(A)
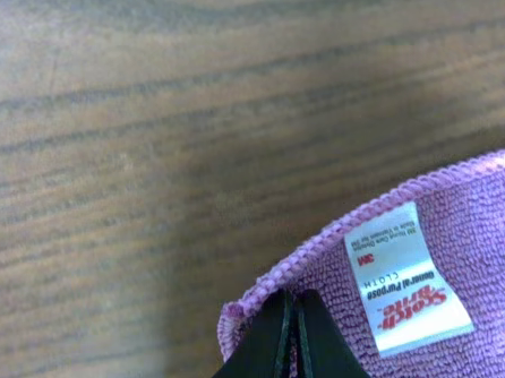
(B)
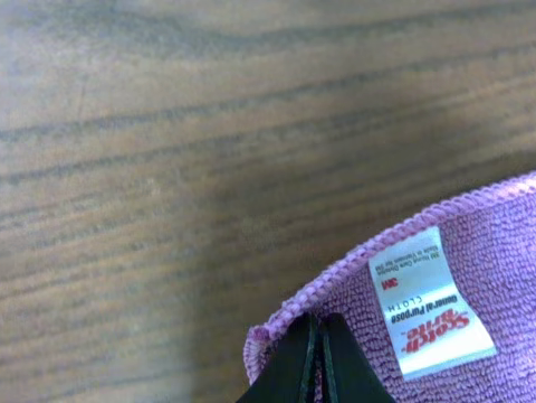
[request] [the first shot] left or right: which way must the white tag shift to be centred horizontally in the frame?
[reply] left
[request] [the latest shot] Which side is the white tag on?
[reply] right
